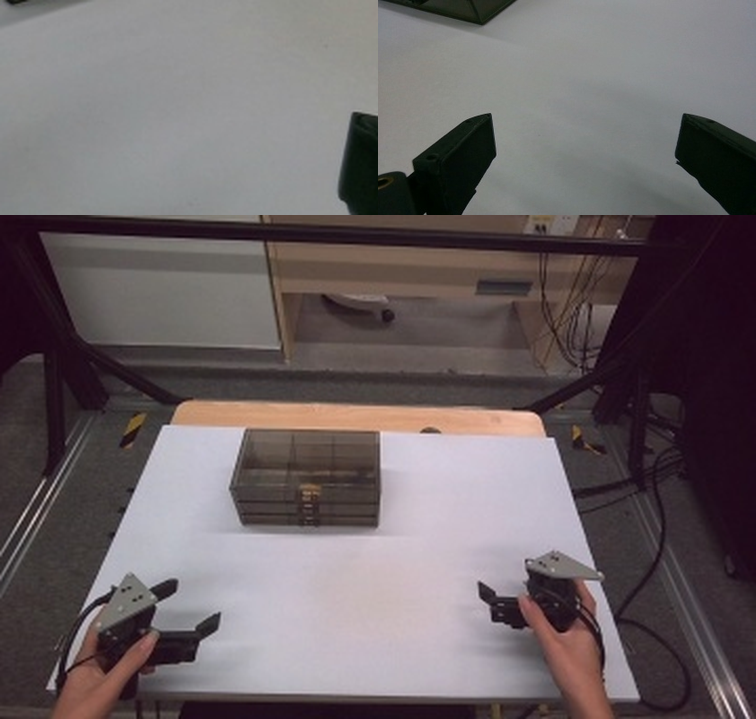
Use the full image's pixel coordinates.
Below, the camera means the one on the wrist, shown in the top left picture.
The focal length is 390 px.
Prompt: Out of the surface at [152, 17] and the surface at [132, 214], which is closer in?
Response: surface at [132, 214]

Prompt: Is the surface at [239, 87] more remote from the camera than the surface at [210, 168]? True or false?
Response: true

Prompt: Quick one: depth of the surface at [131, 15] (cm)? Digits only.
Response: 23.7

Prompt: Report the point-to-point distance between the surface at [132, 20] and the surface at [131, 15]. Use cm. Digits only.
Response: 0.6

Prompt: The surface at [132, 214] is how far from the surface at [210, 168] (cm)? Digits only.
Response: 4.1

